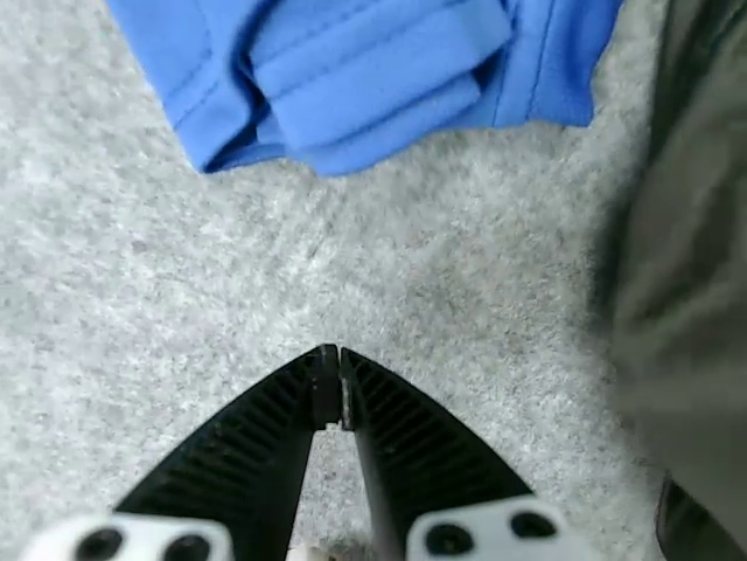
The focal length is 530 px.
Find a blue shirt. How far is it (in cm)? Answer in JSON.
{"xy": [330, 84], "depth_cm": 8.7}
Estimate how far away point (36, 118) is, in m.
0.135
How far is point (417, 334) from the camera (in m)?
0.159
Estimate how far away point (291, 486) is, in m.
0.100
